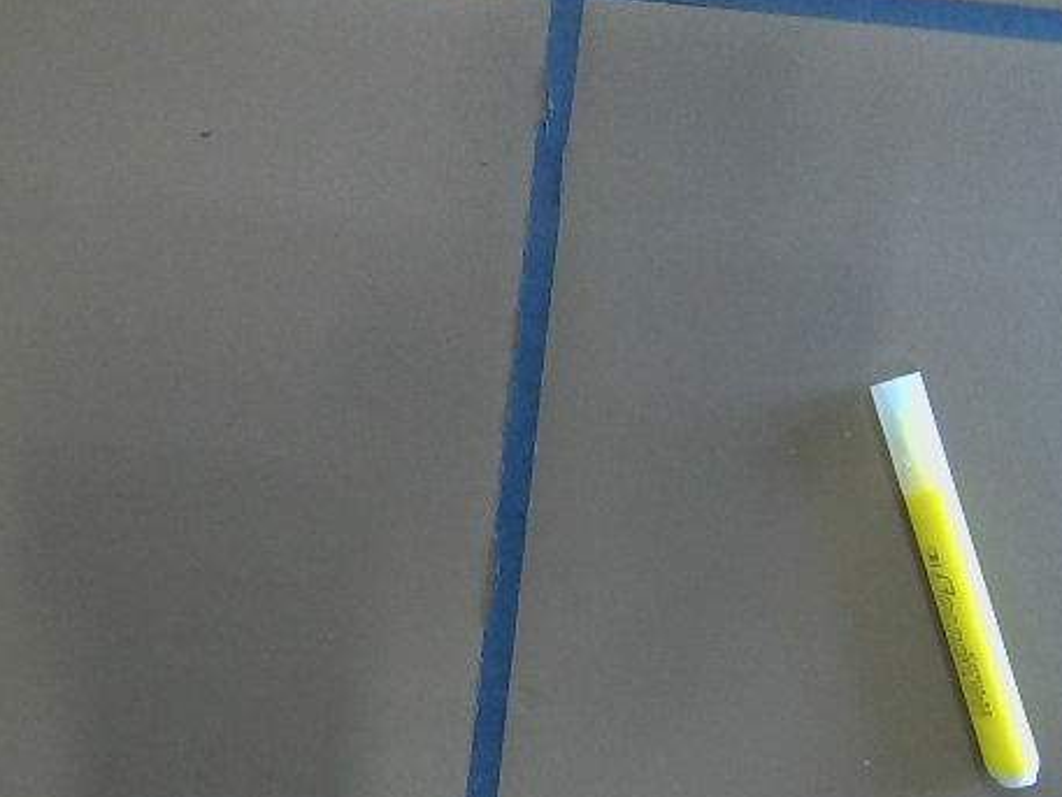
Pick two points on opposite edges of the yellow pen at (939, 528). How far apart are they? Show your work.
True span ~ 13.1 cm
Edges: (895, 380), (1019, 789)
Span in pixels = sqrt((1019 - 895)**2 + (789 - 380)**2) = 427 px
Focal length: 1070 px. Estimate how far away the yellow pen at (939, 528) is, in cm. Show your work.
Distance from the camera = focal length * true span / span in pixels = 1070 * 13.1 / 427 = 32.8 cm
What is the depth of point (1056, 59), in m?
0.33
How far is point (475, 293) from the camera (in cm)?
33.9
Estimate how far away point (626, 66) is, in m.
0.34
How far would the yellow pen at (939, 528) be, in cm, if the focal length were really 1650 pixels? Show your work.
Distance from the camera = focal length * true span / span in pixels = 1650 * 13.1 / 427 = 50.6 cm
